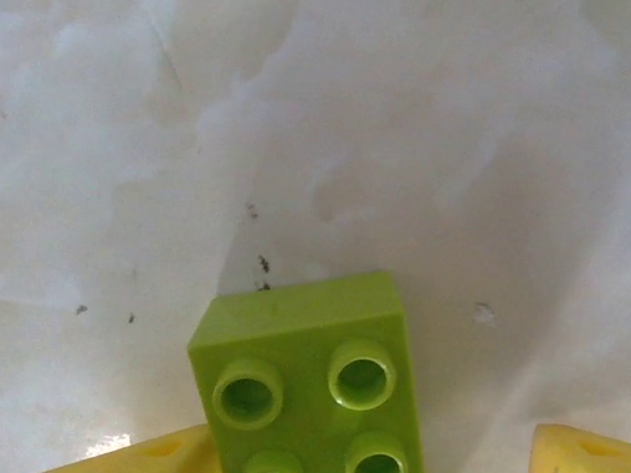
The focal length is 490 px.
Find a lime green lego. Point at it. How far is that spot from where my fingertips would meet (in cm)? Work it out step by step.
Where the fingertips would meet: pixel (382, 449), depth ≈ 9.3 cm
Lime green lego: pixel (302, 370), depth ≈ 7.2 cm
Forward = object depth - fingertip depth = 7.2 - 9.3 = -2.1 cm
Right of the fingertips ≈ -1.2 cm
Down from the fingertips ≈ -2.0 cm
Straight-line distance = √(forward² + right² + down²) = √((-2.1)² + (-1.2)² + (-2.0)²) = 3.1 cm
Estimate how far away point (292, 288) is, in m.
0.086
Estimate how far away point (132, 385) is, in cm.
8.9
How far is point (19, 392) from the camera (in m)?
0.087
